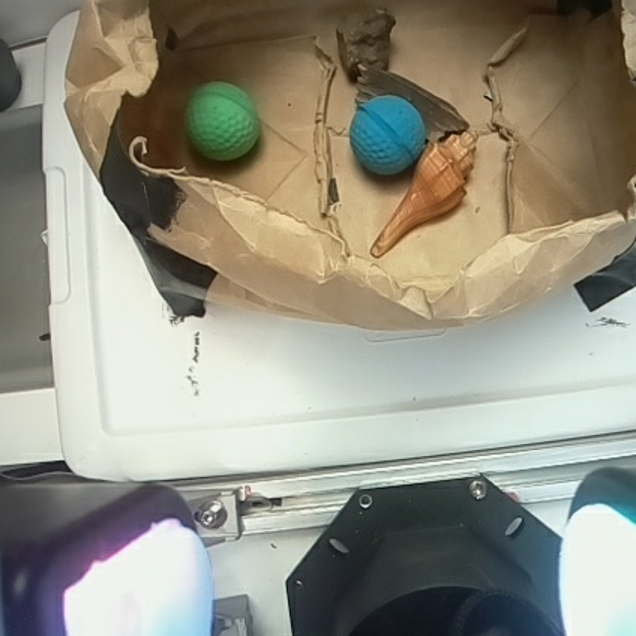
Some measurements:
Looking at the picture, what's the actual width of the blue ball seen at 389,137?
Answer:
4.0 cm
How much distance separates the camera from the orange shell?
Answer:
26.9 cm
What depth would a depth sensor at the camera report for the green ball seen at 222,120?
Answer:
25.3 cm
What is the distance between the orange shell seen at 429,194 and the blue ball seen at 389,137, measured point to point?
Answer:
3.8 cm
